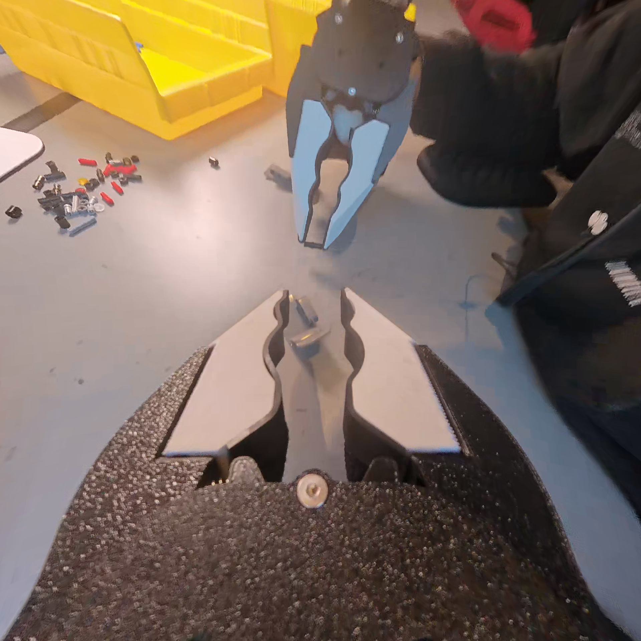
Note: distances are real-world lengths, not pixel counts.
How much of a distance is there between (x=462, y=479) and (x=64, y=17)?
468mm

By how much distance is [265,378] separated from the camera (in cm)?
8.2

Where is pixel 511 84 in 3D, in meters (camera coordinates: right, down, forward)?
(0.202, -0.248, 0.284)

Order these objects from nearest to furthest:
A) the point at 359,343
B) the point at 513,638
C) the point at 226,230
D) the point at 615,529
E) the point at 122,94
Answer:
the point at 513,638
the point at 359,343
the point at 615,529
the point at 226,230
the point at 122,94

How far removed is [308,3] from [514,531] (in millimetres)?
728

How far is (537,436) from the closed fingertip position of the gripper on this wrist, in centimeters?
18.6

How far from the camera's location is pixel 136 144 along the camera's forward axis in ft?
1.029

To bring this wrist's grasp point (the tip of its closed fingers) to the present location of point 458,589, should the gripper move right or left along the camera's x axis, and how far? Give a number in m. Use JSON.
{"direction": "right", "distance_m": 0.021}

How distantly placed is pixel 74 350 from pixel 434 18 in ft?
3.134

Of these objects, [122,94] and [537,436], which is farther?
[122,94]

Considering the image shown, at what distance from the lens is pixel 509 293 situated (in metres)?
0.241

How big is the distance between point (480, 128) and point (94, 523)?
0.428 meters

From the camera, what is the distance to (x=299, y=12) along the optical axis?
330 millimetres

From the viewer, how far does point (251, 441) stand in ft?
0.216

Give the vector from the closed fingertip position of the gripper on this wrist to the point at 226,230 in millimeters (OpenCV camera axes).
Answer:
(-90, -72, 106)

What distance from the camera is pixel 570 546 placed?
14.9 cm

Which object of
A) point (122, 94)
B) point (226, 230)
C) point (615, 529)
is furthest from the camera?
point (122, 94)

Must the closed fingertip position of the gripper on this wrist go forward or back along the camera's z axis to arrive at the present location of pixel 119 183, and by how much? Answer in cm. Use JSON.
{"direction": "forward", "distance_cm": 12.1}

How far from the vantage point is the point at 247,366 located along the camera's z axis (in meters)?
0.086

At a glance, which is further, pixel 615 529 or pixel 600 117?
pixel 600 117

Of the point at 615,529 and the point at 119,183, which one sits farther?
the point at 119,183

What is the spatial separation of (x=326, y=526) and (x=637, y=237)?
0.256m

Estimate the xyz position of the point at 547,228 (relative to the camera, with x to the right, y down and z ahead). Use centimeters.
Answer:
(21.1, -8.6, 25.0)

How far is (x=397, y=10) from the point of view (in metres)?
0.181

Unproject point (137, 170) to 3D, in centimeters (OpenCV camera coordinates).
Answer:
(-19.6, -16.0, 28.8)

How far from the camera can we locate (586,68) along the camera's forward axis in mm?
258

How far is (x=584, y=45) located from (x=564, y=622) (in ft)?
1.455
